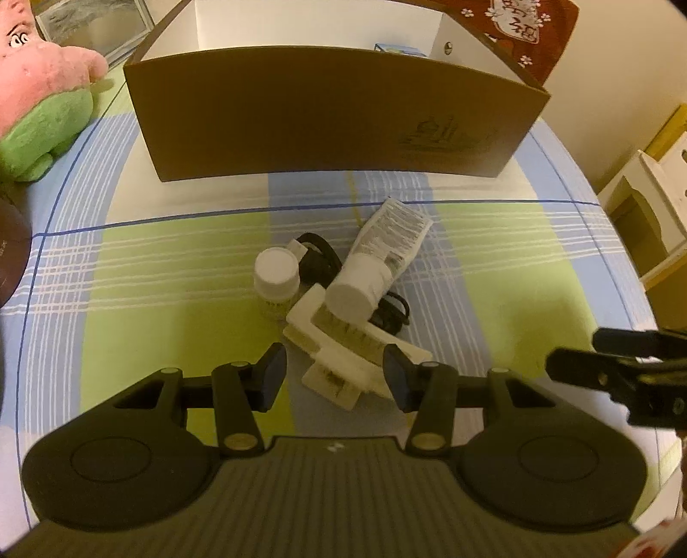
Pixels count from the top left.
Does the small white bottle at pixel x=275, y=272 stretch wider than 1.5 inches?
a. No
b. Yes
a
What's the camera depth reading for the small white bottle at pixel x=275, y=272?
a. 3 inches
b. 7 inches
b
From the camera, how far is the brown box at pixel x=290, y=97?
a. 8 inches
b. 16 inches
a
